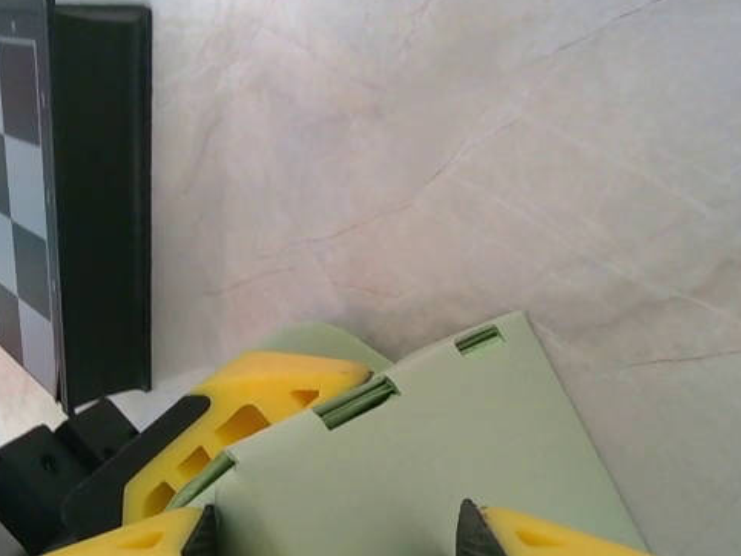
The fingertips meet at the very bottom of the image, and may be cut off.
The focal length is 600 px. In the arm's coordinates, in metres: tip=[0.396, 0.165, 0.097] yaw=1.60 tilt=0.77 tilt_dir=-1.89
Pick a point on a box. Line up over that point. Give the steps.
Box: at (384, 495)
Where the gripper would land: (340, 539)
Offset right in the image ~ -0.001 m
Offset up in the image ~ 0.003 m
Image right, in the arm's axes = (cos(yaw), sin(yaw)) = (cos(1.60), sin(1.60)) = (-0.029, 1.000)
Image up, in the arm's axes = (-sin(yaw), cos(yaw)) = (-1.000, -0.029)
Move = offset right * image right + offset up * image up = -0.001 * (-0.029, 1.000) + 0.003 * (-1.000, -0.029) = (-0.003, -0.001) m
New position = tip + move = (0.396, 0.165) + (-0.003, -0.001) = (0.393, 0.164) m
Distance to move = sqrt((-0.003)**2 + (-0.001)**2) = 0.003 m
Already lined up (within 0.02 m)? 0.003 < 0.02, so yes
